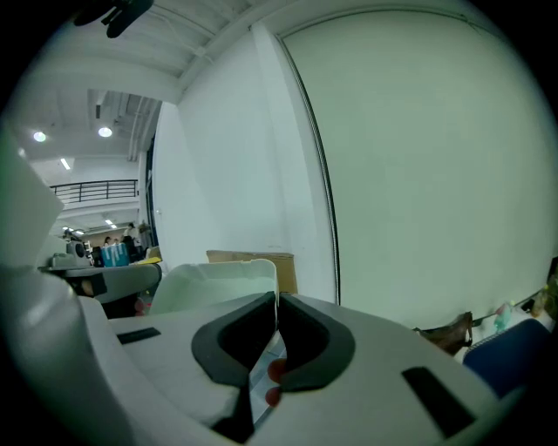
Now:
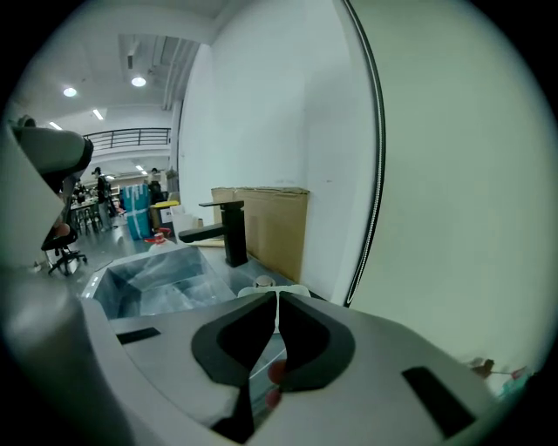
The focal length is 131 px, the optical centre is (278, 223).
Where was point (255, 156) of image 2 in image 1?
[246, 228]
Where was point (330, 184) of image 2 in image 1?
[305, 250]
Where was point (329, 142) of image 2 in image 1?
[299, 226]
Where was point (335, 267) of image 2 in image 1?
[320, 294]
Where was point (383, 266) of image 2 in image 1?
[353, 281]
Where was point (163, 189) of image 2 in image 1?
[137, 243]
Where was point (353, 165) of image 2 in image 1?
[315, 239]
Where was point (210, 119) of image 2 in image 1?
[191, 187]
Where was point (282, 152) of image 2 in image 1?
[268, 226]
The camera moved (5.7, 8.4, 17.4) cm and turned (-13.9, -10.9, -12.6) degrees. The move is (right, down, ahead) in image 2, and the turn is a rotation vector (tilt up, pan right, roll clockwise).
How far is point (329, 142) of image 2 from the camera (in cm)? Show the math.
Same point in image 1: (299, 226)
Lens distortion: too large to triangulate
Depth by eye ≈ 20.7 cm
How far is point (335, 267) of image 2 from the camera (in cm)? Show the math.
Same point in image 1: (320, 294)
Lens distortion: too large to triangulate
Depth by eye ≈ 24.6 cm
